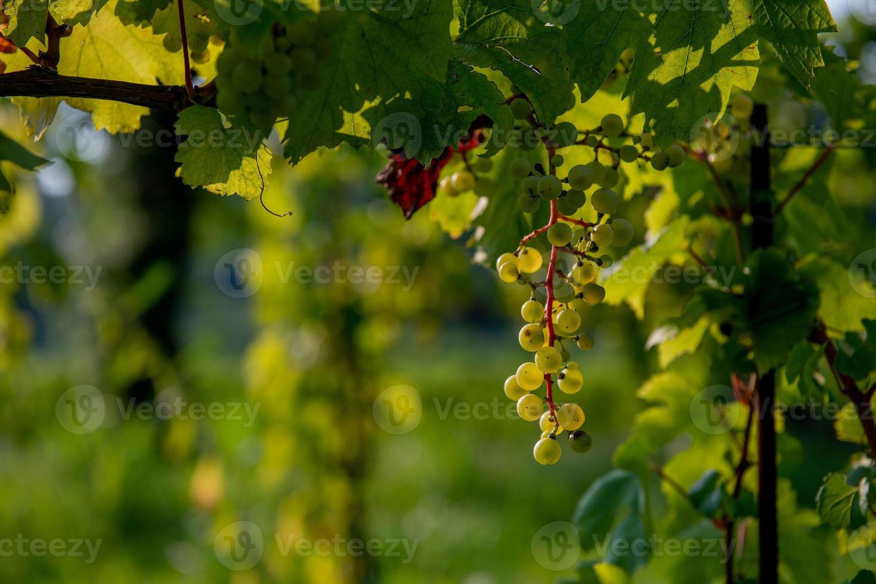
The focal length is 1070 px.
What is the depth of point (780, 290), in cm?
62.2
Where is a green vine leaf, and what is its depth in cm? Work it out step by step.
Location: (220, 154)
Edges: (176, 121), (265, 188)
Size in pixels = sqrt((265 - 176)^2 + (188 - 121)^2) = 111 px
Physical size ≈ 5.3 cm
Depth = focal length * physical size / size in pixels = 1070 * 5.3 / 111 = 51.1 cm
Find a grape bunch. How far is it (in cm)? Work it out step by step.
Location: (567, 276)
Edges: (535, 457), (606, 115)
Size in pixels = sqrt((606 - 535)^2 + (457 - 115)^2) = 349 px
Physical size ≈ 17.6 cm
Depth = focal length * physical size / size in pixels = 1070 * 17.6 / 349 = 54.0 cm
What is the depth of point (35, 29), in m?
0.52
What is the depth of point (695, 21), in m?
0.52
